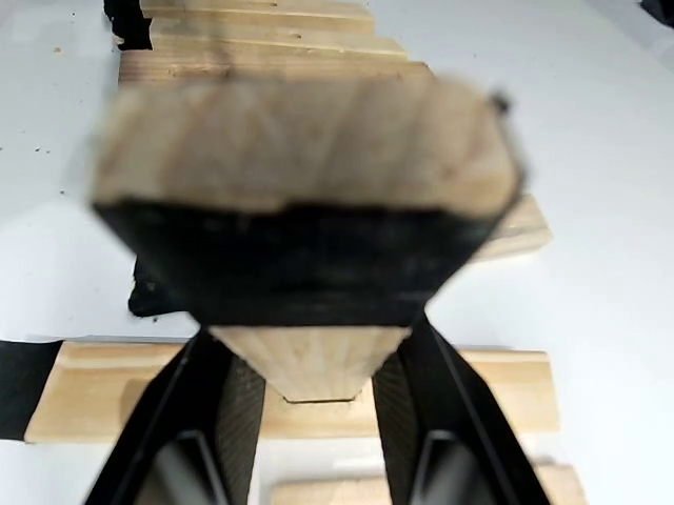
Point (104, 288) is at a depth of 15.4 centimeters.
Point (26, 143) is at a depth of 18.7 centimeters.
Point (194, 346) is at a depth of 6.8 centimeters.
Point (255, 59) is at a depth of 23.2 centimeters.
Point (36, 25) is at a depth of 23.9 centimeters.
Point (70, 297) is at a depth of 14.9 centimeters.
